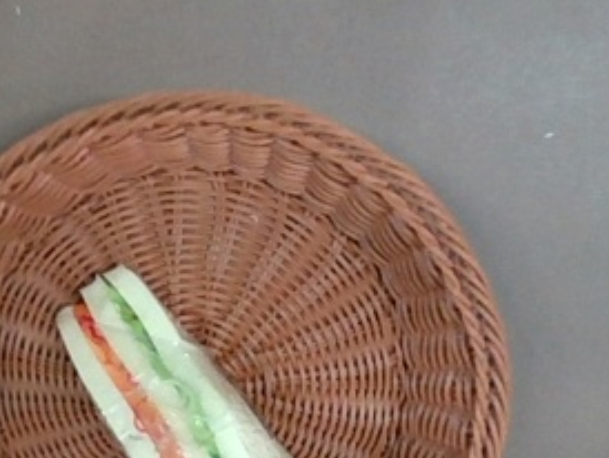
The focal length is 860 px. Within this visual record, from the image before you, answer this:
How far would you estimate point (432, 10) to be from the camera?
44.1 centimetres

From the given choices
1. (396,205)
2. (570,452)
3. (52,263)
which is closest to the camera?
(396,205)

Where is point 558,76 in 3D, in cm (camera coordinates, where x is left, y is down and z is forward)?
(-11.8, -7.1, 45.1)

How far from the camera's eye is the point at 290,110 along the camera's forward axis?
38.4cm

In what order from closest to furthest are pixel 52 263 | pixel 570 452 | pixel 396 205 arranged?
pixel 396 205 < pixel 52 263 < pixel 570 452

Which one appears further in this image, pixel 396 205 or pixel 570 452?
pixel 570 452

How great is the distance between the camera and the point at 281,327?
433 mm

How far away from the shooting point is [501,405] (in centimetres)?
40.8

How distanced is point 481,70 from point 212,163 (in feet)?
0.451

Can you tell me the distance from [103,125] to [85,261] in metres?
0.080

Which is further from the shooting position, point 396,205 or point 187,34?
point 187,34

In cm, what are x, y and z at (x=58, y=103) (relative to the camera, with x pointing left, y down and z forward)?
(12.3, -6.3, 42.7)

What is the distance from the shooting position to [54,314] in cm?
42.4

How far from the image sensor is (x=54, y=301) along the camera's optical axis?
16.74 inches

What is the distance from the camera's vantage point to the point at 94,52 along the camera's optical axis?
1.398 ft

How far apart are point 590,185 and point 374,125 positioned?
110 millimetres

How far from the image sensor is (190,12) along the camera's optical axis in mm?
429

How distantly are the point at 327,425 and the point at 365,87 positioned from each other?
0.170 m

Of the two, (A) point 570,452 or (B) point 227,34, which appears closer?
(B) point 227,34

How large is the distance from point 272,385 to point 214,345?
3.6cm

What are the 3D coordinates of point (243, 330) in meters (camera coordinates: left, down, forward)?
(0.031, 0.051, 0.432)

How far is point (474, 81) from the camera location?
1.467ft

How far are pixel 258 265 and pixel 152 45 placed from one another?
12.0cm
